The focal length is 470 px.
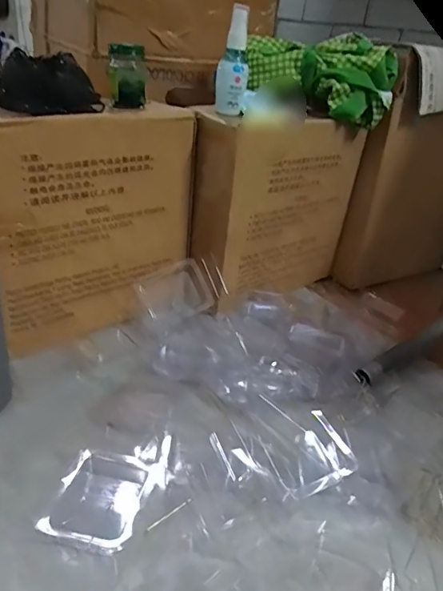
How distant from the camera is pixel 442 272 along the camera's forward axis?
3.098 ft

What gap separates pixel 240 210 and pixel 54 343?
0.295 m

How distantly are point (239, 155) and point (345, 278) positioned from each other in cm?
35.1

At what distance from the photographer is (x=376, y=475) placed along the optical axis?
1.524 ft

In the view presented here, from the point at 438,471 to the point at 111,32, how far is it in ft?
2.358

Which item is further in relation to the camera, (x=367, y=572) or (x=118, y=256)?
(x=118, y=256)

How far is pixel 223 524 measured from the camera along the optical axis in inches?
15.79

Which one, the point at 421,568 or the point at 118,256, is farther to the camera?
the point at 118,256

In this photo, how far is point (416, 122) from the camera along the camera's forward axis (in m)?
0.748

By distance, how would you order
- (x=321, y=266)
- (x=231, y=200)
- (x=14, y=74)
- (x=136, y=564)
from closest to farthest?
(x=136, y=564), (x=14, y=74), (x=231, y=200), (x=321, y=266)

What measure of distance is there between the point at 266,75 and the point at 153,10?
20.4cm

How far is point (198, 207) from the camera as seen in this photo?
0.660 meters

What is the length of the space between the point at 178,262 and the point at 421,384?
0.359m

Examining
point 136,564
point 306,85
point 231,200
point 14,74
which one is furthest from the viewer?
point 306,85

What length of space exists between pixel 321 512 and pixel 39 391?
32.9cm

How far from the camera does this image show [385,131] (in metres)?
0.721

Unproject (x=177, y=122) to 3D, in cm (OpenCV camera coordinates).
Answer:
(-5.5, -21.4, 58.4)

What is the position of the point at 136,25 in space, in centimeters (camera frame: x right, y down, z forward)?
(-12.8, -40.5, 70.8)

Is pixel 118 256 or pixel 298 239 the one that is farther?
pixel 298 239

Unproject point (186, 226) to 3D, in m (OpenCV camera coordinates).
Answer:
(-0.049, -0.098, 0.670)

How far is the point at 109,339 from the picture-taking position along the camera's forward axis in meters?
0.616

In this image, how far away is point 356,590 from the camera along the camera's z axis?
1.200ft

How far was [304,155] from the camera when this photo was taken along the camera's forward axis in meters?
0.656
